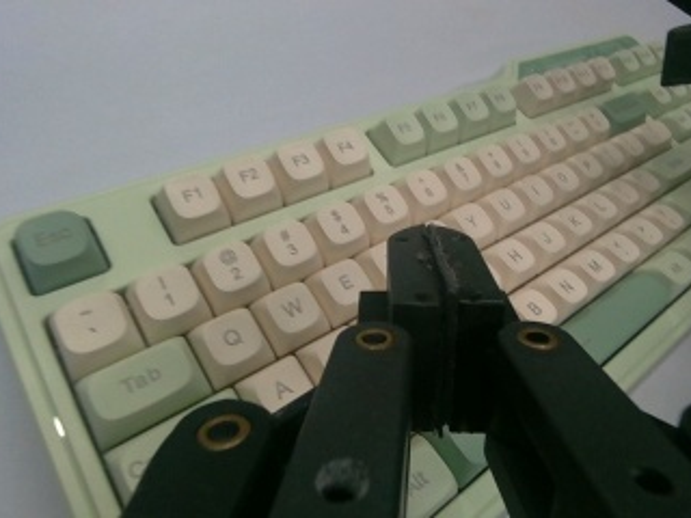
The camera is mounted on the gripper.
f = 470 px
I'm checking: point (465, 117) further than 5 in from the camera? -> Yes.
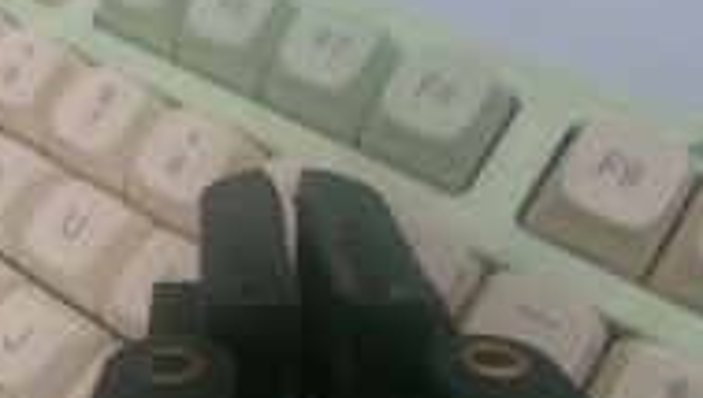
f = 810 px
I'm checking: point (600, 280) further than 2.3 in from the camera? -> Yes.
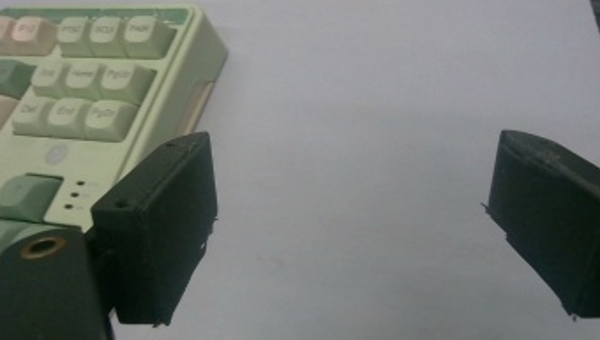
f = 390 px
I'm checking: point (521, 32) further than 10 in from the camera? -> No.
